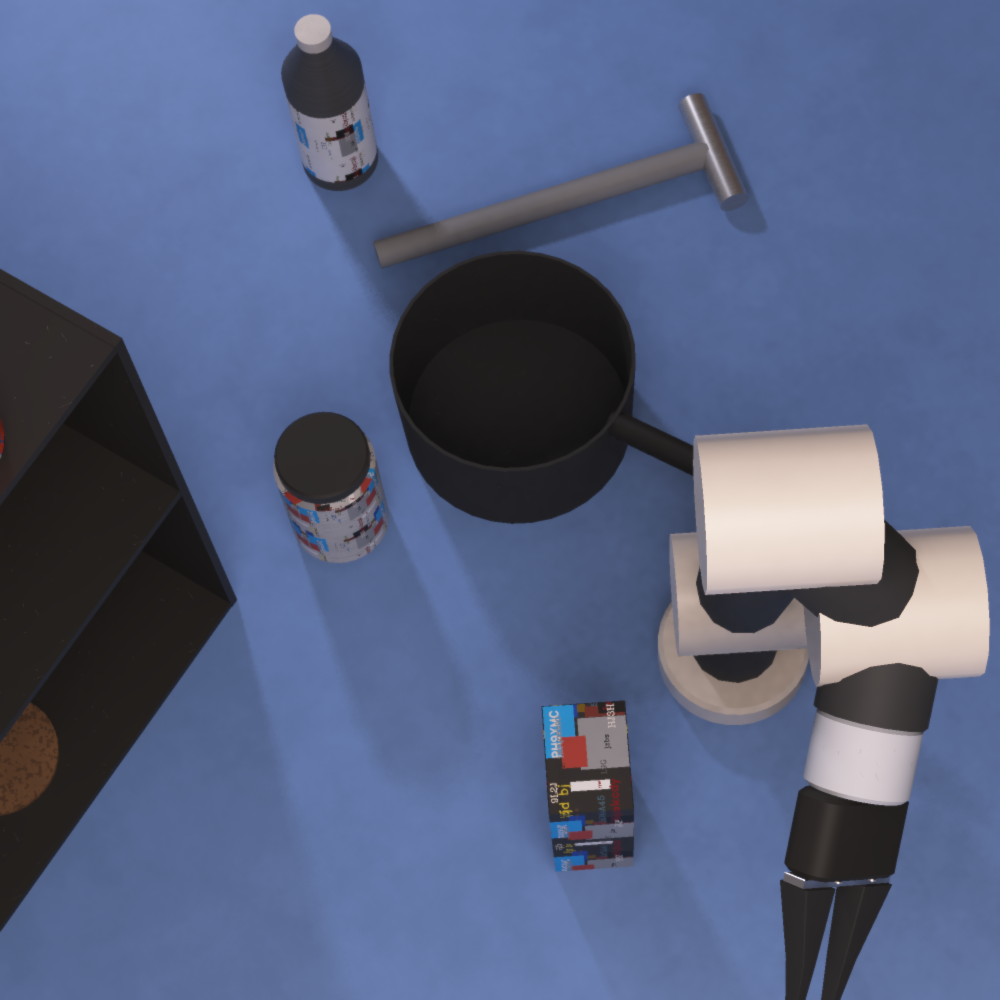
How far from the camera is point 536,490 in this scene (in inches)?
73.16

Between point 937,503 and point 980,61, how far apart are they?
441 millimetres

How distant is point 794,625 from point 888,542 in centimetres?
35.4

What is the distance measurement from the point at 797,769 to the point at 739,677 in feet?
0.298

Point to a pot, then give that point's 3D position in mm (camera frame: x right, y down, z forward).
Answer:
(520,387), at (18, -97, 1968)

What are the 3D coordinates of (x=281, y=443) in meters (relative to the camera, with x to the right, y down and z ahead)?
(-0.173, -0.045, 1.813)

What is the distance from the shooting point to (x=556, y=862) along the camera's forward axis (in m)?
1.776

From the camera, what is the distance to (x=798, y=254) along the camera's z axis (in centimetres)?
201.0

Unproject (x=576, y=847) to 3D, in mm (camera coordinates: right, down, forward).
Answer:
(58, 264, 1738)

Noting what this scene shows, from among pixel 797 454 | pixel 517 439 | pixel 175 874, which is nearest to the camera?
pixel 797 454

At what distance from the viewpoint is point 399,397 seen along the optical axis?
74.21 inches

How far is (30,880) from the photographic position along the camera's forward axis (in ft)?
5.954

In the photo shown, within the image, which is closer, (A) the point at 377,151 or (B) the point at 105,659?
(B) the point at 105,659

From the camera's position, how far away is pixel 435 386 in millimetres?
1973

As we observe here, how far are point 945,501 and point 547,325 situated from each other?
1.222 ft

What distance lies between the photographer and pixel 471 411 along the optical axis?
1.962 meters

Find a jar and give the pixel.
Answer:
[331,487]

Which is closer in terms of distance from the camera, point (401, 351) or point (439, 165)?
point (401, 351)

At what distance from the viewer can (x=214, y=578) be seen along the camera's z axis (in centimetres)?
185.6
